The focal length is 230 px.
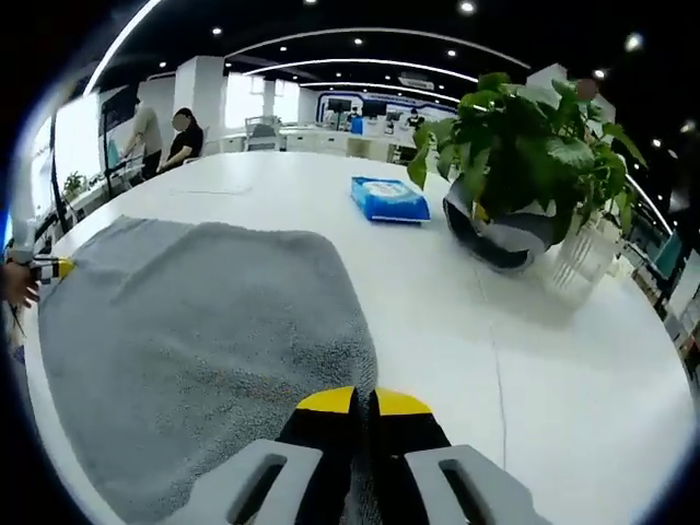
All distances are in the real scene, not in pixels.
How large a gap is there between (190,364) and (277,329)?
70 millimetres

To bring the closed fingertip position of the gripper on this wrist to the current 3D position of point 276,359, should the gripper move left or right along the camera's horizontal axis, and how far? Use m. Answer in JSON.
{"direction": "left", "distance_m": 0.065}

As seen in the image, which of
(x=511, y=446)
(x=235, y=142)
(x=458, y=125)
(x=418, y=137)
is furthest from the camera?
(x=235, y=142)

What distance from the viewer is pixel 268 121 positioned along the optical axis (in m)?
2.050

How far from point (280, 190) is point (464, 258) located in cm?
37.7

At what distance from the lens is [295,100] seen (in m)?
4.892

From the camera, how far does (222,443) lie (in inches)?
3.32

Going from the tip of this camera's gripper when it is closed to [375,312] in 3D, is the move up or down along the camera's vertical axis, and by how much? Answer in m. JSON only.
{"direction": "up", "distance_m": 0.026}

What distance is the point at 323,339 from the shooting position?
147 millimetres

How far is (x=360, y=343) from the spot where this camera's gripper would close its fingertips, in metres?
0.024

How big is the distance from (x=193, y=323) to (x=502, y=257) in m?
0.367

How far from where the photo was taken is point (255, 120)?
6.611 ft

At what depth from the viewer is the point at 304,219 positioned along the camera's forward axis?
1.107 feet

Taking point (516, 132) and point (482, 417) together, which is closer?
point (482, 417)

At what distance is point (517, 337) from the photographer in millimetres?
193

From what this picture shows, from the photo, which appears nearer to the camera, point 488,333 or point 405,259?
point 488,333

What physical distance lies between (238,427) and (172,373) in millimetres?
64

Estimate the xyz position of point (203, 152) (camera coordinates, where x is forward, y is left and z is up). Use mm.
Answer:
(1634, 1540, 1255)

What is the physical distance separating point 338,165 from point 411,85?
5.970m

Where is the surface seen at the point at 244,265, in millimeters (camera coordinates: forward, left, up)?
(218, 120, 15)

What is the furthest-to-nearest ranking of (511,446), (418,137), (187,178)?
(187,178)
(418,137)
(511,446)

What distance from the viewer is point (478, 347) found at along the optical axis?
18.2 centimetres

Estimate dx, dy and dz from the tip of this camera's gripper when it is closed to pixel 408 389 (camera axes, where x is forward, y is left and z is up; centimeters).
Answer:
(1.9, -2.3, -2.2)

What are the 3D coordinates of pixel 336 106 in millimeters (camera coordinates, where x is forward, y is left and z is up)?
(4237, 547, 4019)

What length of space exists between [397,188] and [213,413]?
16.44 inches

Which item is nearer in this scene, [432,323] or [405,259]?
[432,323]

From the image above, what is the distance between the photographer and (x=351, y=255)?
27.1 cm
